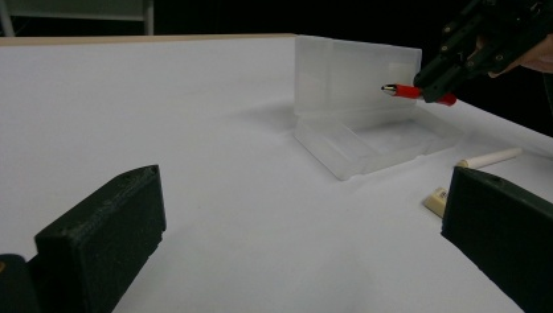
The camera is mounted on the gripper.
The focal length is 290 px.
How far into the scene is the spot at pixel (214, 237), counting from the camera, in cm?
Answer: About 16.6 cm.
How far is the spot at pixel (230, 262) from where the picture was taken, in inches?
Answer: About 6.1 in.
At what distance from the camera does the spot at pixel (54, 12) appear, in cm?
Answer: About 118.3 cm.
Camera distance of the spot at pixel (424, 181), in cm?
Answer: About 26.8 cm.
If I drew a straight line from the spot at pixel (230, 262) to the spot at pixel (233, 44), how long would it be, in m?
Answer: About 0.421 m.
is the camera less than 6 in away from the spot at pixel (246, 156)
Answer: No.
